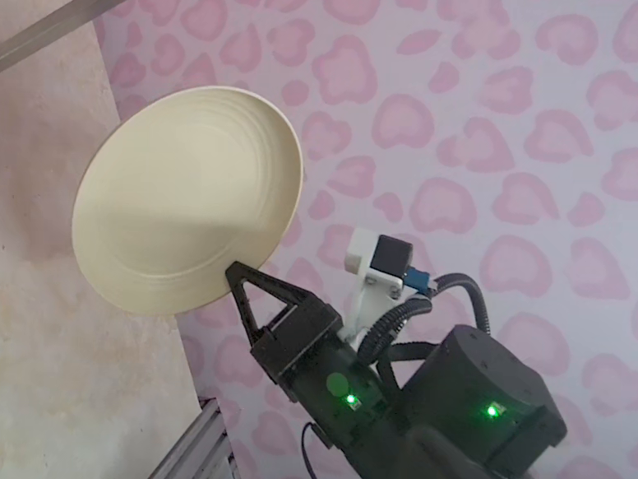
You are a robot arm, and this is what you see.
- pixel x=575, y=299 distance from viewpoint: 782 mm
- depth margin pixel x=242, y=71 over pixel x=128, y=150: 399 mm
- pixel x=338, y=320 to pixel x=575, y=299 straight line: 428 mm
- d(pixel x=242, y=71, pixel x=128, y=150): 433 mm
